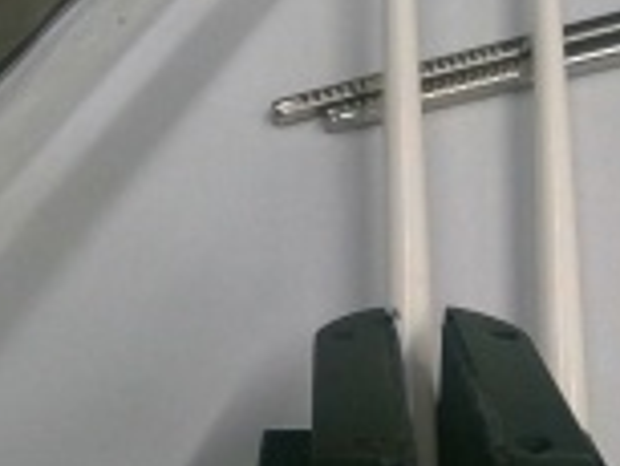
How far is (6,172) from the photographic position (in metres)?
0.136

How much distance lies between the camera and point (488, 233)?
5.14 inches

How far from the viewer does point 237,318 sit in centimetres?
12.4

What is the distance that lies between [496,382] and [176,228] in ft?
0.208

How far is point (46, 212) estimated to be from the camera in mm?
132

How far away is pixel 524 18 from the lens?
163 mm

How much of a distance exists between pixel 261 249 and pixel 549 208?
1.77 inches

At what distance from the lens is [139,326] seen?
0.122m

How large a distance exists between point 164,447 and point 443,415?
3.9 cm

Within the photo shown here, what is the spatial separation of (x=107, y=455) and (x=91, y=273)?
0.028 metres

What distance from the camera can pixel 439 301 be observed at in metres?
0.115

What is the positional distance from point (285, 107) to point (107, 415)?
0.058 meters

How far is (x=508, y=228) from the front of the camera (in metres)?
0.134

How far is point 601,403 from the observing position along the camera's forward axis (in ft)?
0.388

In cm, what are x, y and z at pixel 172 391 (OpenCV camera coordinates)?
(-1.8, 2.1, 11.7)

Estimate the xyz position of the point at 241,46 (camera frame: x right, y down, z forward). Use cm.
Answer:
(-1.2, -3.1, 15.4)

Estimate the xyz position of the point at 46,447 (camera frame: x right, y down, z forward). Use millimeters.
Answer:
(-34, 28, 112)

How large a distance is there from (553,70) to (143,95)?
69 millimetres
